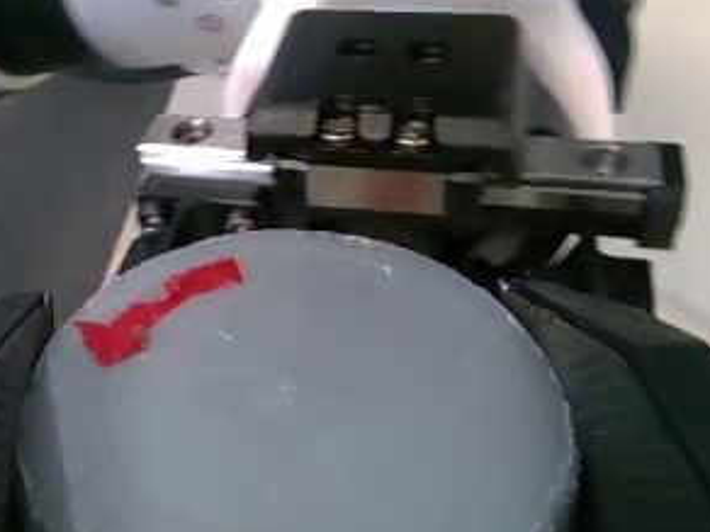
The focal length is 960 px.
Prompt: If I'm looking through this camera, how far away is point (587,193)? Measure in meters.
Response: About 0.126 meters.

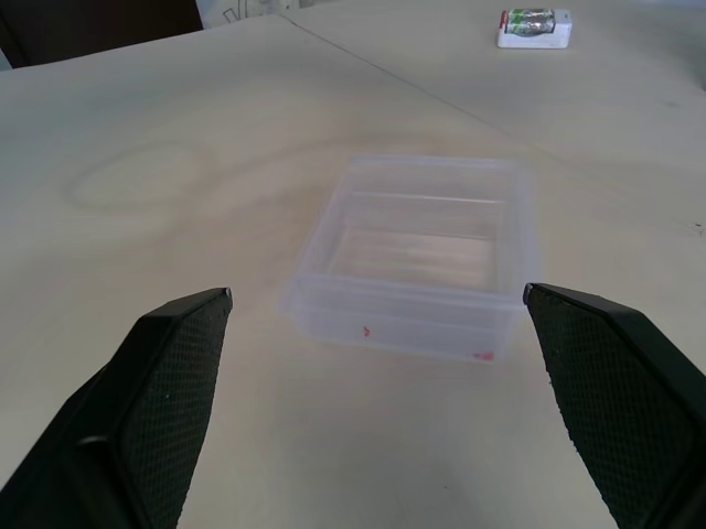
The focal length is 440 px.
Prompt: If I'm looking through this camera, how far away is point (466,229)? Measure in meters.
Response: About 0.254 meters.

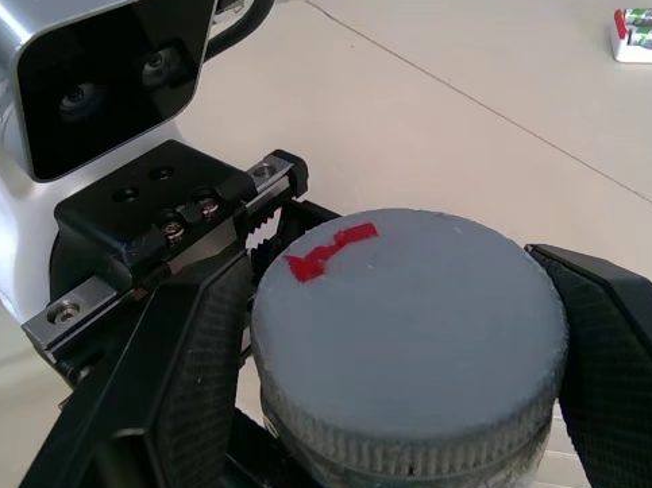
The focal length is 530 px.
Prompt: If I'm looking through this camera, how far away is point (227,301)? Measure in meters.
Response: About 0.088 meters.

